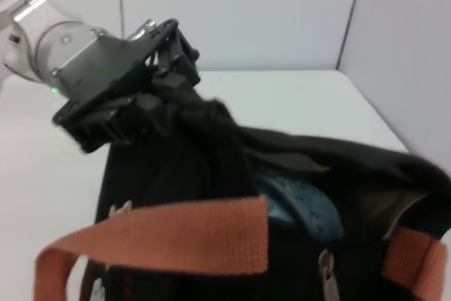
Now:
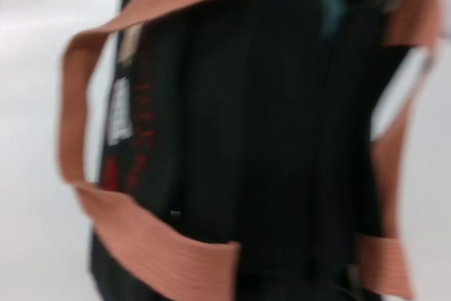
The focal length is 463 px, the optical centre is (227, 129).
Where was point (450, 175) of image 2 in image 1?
out of view
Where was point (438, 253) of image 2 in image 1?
out of view
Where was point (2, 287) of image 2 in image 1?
out of view
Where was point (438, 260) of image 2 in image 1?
out of view
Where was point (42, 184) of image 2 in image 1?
out of view
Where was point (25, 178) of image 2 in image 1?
out of view
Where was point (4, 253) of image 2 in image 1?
out of view
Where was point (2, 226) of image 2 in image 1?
out of view
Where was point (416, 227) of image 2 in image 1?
out of view
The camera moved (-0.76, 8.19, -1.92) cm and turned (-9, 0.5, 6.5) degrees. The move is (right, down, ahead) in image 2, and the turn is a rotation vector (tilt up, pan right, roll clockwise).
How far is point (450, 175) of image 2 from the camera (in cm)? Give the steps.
Same point in image 1: out of view, so can't triangulate
Estimated depth ≈ 46.7 cm
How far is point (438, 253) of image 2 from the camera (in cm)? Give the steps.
Same point in image 1: out of view, so can't triangulate
Estimated depth ≈ 40.5 cm
